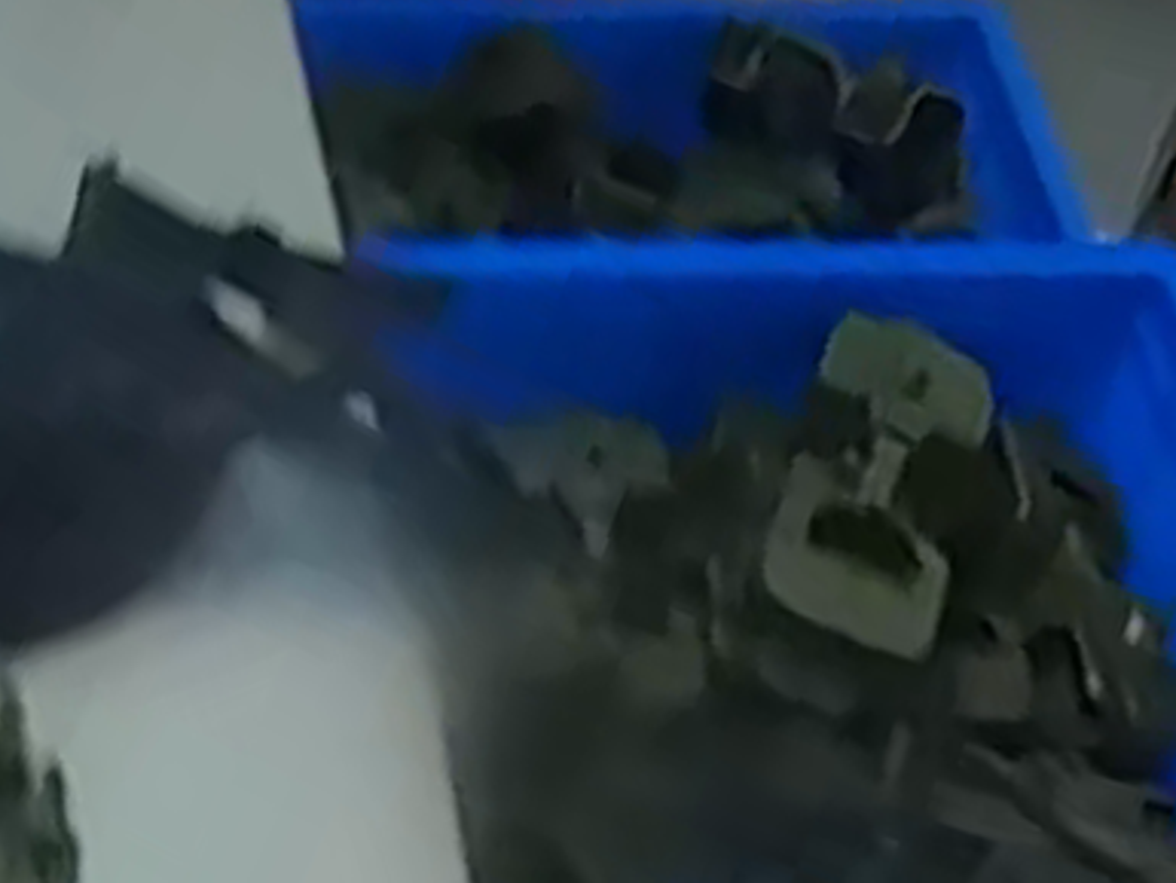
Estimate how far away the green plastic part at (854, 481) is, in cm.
94.5
